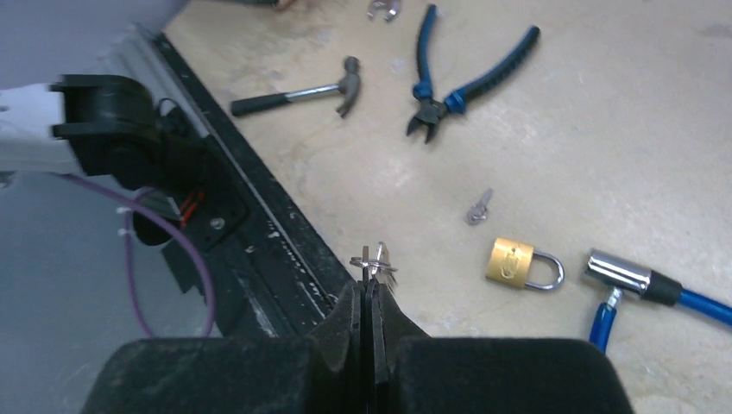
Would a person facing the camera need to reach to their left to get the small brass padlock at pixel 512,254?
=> Yes
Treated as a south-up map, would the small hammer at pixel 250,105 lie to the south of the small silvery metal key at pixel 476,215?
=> Yes
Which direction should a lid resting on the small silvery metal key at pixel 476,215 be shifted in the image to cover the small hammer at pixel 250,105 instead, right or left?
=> Left
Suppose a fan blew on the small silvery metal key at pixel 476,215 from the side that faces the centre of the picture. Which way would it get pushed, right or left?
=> Right
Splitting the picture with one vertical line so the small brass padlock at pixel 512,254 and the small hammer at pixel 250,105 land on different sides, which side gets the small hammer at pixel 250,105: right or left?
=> Left
